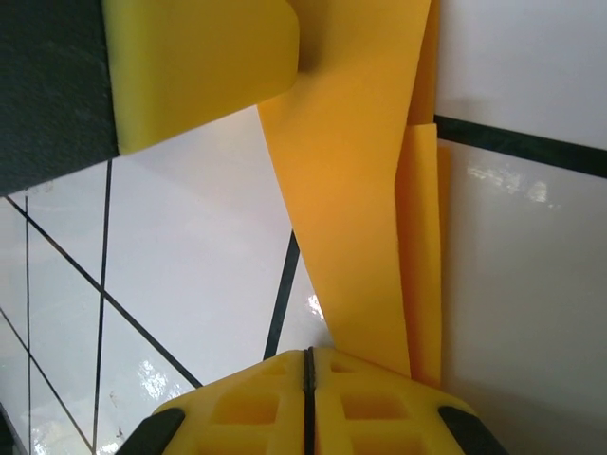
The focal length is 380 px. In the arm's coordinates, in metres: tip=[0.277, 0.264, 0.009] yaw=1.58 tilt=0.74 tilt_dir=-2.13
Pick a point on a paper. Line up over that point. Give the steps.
Paper: pixel (351, 190)
Where the gripper would land: (319, 364)
Error right in the picture ≈ 0.013 m
Error up in the picture ≈ 0.044 m
Picture right, in the arm's axes = (cos(yaw), sin(yaw)) = (cos(1.58), sin(1.58)) = (-0.009, 1.000)
Picture up, in the arm's axes = (-sin(yaw), cos(yaw)) = (-1.000, -0.009)
Move = error right × picture right + error up × picture up = 0.013 × (-0.009, 1.000) + 0.044 × (-1.000, -0.009) = (-0.044, 0.013) m
Target = tip + move = (0.277, 0.264) + (-0.044, 0.013) = (0.233, 0.277) m
Distance to move = √((-0.044)² + 0.013²) = 0.046 m
Lined up before moving (within 0.02 m)? 0.046 ≥ 0.02, so no
